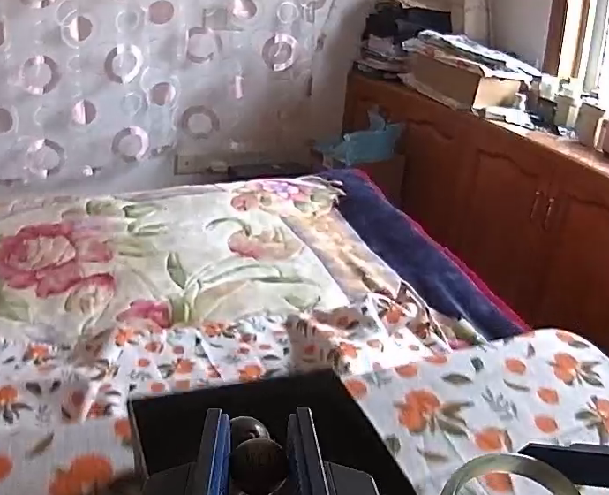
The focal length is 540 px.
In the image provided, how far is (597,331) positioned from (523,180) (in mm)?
505

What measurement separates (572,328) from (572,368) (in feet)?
3.751

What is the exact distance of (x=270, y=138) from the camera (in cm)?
224.7

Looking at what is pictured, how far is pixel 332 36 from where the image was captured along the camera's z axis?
7.195 ft

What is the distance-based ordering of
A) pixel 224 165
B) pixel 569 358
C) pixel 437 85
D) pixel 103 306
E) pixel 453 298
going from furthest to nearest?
pixel 224 165, pixel 437 85, pixel 453 298, pixel 103 306, pixel 569 358

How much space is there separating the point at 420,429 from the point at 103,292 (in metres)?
0.741

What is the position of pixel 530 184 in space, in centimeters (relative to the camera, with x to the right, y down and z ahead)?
(69.0, -19.9, 155.0)

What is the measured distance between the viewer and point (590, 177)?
4.450 feet

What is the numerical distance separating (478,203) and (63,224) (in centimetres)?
127.9

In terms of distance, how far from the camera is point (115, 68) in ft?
6.106

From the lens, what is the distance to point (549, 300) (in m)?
1.529

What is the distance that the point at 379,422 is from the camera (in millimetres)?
367

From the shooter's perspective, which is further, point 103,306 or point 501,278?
point 501,278

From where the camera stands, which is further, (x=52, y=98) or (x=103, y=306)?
(x=52, y=98)

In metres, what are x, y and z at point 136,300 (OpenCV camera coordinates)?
(-0.302, 0.093, 0.943)

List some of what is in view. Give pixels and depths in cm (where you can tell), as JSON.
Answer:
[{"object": "box", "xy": [252, 406]}, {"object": "floral quilt", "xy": [85, 264], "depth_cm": 102.1}, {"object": "wooden cabinet", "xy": [552, 202], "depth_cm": 148.5}]

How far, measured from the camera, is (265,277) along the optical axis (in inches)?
41.71

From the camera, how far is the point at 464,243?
5.992 feet
